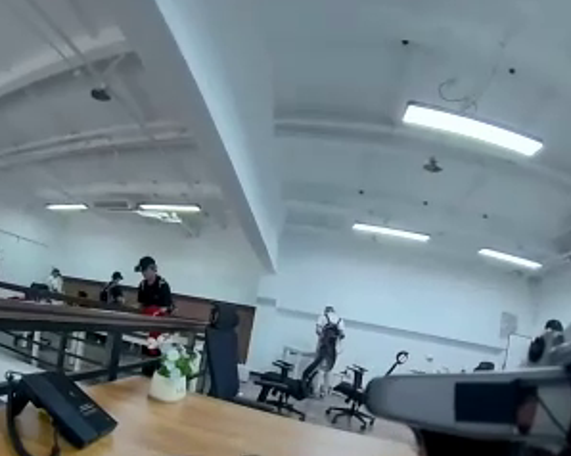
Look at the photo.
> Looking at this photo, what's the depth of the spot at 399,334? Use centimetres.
502.6 centimetres.
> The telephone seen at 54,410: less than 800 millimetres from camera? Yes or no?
Yes.
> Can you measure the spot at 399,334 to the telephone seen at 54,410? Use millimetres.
5533 millimetres.
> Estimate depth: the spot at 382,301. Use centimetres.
527.0 centimetres.
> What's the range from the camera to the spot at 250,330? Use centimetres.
508.4 centimetres.
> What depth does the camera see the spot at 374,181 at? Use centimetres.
459.9 centimetres.
